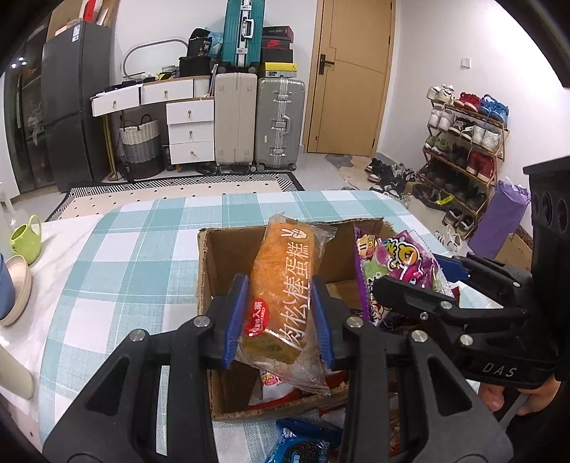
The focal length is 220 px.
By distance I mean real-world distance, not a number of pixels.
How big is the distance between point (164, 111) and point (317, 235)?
92.67 inches

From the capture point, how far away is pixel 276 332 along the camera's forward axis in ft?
0.33

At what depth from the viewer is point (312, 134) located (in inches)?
106.81

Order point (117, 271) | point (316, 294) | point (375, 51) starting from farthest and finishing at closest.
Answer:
1. point (375, 51)
2. point (117, 271)
3. point (316, 294)

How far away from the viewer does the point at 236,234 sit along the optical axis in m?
0.26

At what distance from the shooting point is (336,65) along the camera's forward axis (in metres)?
2.25

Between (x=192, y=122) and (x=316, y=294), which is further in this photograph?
(x=192, y=122)

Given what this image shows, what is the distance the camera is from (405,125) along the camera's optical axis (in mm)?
2472

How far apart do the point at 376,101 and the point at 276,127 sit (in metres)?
1.85

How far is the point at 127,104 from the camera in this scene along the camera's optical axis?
145.4 centimetres

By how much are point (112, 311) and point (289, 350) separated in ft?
1.06

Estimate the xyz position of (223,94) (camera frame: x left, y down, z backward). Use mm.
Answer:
(515, -1156, -1670)

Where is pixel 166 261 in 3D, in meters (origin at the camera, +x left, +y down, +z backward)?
(0.211, 0.070, -0.361)

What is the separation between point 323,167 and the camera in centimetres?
232.2

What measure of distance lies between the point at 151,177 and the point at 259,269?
2324mm

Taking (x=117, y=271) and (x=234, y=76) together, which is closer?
(x=117, y=271)

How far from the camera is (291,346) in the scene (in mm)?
100

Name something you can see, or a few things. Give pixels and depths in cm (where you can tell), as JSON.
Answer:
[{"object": "open cardboard box", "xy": [203, 271]}, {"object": "checked tabletop", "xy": [118, 256], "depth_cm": 34.7}, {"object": "orange cake-roll pack", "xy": [285, 285], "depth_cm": 11.8}]
